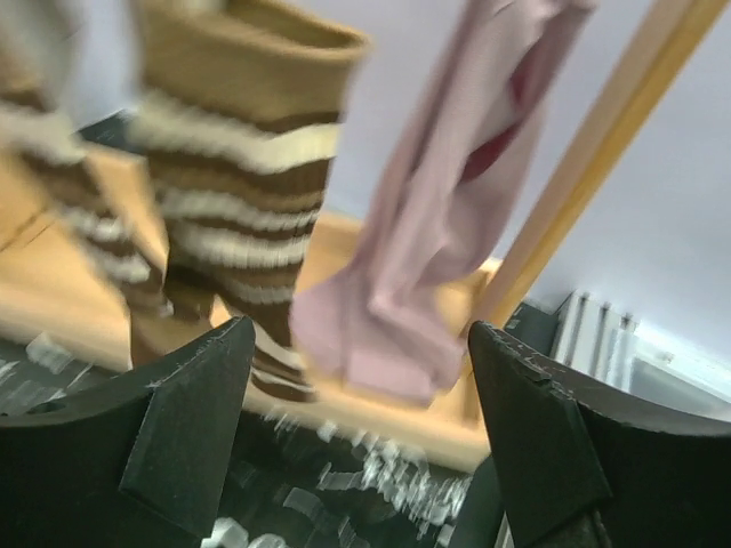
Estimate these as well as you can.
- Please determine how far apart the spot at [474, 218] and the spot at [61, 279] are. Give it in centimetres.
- ~43.9 cm
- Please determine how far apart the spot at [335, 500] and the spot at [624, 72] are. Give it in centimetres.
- ~37.7 cm
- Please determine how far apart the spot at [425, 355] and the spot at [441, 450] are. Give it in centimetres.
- ~8.8 cm
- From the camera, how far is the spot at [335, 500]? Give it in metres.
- ~0.382 m
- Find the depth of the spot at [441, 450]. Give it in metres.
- ~0.400 m
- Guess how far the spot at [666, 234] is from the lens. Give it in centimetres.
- ~50.3 cm
